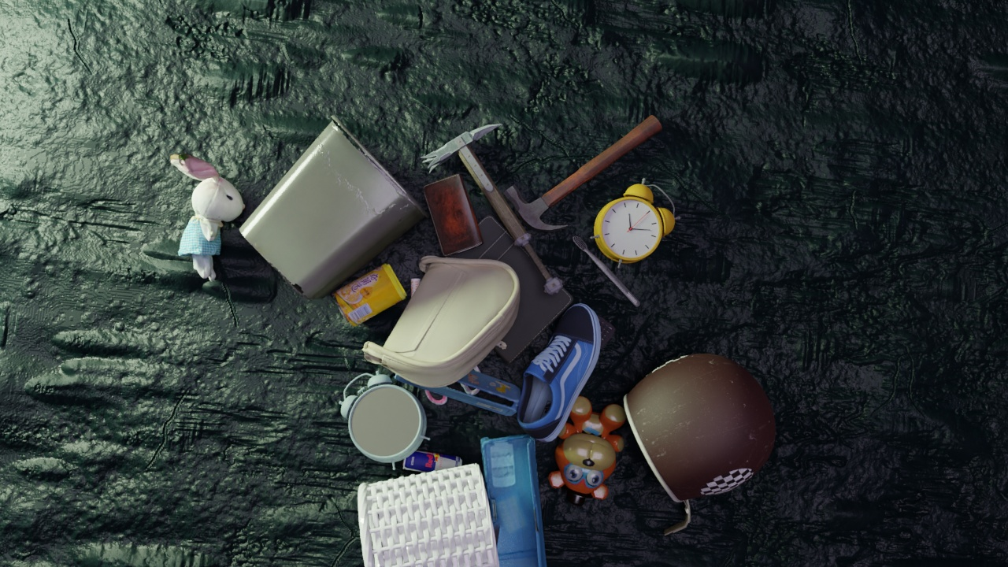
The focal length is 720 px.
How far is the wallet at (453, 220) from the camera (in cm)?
119.2
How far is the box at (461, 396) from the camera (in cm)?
117.7
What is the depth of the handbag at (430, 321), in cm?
114.9
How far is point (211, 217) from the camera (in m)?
1.10
